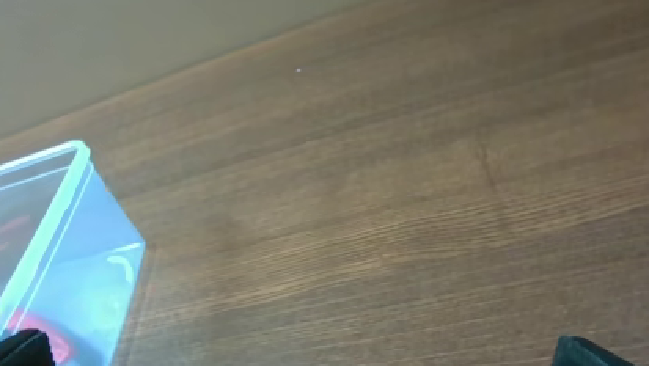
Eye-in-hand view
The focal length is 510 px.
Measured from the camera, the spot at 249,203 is 15.4 in away.
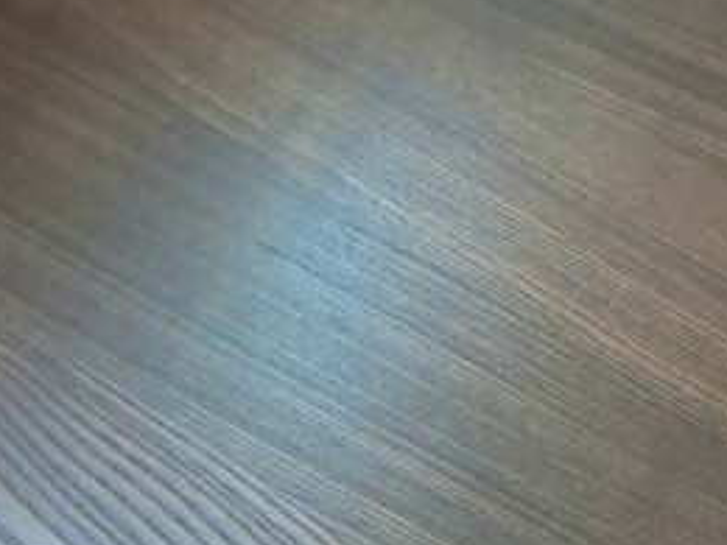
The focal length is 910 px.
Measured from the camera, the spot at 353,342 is 15.7 in away.
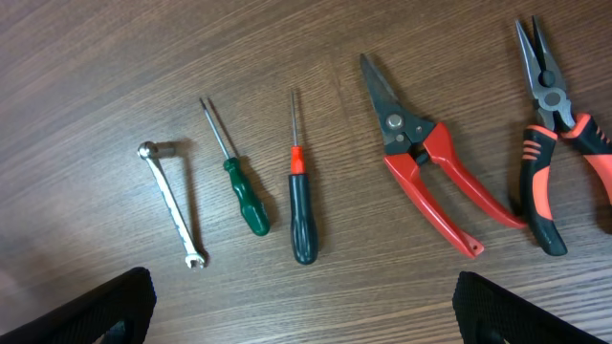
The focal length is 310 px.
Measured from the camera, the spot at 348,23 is 10.0 in away.
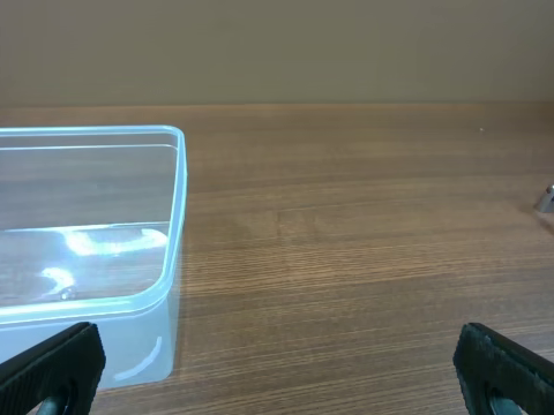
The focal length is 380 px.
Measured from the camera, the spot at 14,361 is 2.8 in away.
